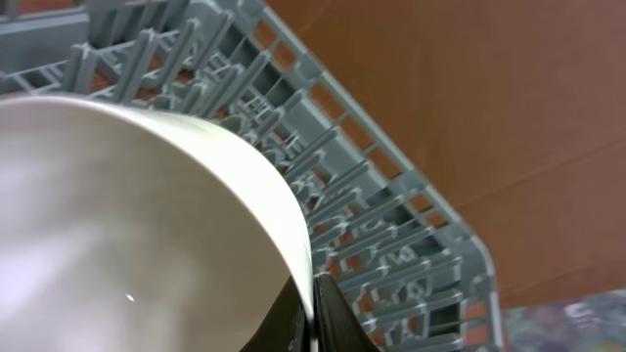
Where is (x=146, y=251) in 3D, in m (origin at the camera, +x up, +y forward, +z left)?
(-0.033, 0.134, 0.069)

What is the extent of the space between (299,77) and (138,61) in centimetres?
18.2

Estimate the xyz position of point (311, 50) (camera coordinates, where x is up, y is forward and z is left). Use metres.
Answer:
(0.203, 0.516, -0.002)

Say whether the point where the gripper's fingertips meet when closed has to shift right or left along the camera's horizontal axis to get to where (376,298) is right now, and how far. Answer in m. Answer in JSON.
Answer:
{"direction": "right", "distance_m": 0.076}

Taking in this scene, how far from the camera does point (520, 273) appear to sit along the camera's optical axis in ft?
1.690

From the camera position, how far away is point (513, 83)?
41.1 centimetres

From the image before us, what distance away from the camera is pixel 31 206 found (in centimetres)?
10.8

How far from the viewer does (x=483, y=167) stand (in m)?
0.472

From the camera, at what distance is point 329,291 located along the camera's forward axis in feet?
0.259

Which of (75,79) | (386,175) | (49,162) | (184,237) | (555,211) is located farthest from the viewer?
(555,211)

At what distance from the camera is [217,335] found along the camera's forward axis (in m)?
0.130

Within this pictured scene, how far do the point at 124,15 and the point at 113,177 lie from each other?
238mm

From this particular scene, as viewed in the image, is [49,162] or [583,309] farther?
[583,309]

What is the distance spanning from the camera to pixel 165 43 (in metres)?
0.341

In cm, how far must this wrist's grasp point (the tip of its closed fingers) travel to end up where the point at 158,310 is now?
7.8

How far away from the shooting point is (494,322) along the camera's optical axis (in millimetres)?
335

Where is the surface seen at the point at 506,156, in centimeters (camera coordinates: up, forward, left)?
(2.6, 45.3, -28.2)

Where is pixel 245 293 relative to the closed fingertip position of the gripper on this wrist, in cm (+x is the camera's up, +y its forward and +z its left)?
(-1.4, 3.5, 2.6)

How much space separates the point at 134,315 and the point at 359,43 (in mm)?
456

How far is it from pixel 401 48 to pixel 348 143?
0.176 metres

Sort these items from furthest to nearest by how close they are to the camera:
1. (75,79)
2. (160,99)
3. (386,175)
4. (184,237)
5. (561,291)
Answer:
(561,291), (386,175), (160,99), (75,79), (184,237)

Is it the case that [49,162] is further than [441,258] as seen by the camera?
No

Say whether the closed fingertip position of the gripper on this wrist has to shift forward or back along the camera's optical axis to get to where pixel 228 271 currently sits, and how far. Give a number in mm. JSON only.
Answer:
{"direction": "forward", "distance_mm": 38}

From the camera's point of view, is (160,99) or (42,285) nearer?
(42,285)

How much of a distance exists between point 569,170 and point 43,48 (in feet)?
1.913

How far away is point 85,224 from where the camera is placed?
12.2cm

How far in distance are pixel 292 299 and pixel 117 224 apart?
9.1 centimetres
